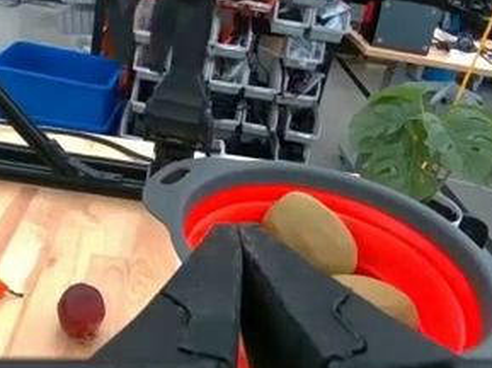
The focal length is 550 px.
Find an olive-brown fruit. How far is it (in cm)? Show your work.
Location: (303, 224)
Edge pixels: (275, 202), (356, 263)
Apparent size = sqrt((356 - 275)^2 + (263 - 202)^2) = 101 px
Physical size: about 6.8 cm
Distance from the camera = focal length * physical size / apparent size = 550 * 6.8 / 101 = 37.0 cm
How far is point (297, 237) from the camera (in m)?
0.370
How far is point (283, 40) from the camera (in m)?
2.401
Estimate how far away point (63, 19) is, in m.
3.026
